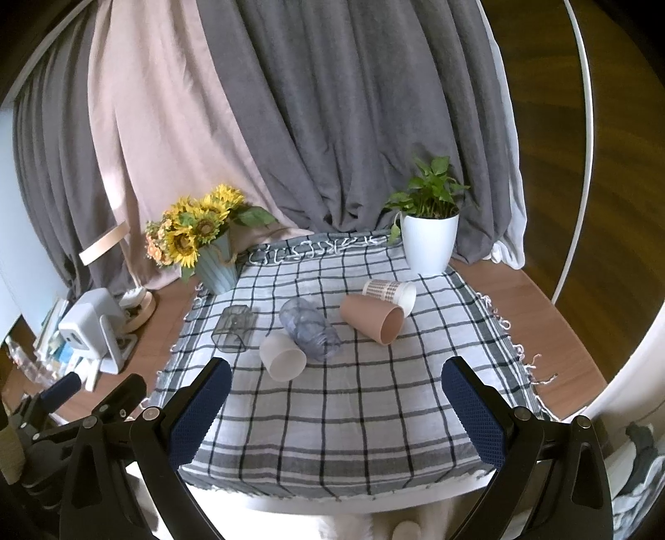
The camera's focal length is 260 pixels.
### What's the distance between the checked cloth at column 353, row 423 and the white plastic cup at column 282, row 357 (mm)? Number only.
151

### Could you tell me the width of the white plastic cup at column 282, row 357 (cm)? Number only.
8.7

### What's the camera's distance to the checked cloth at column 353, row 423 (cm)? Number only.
33.6

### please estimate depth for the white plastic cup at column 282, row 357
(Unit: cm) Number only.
38.9

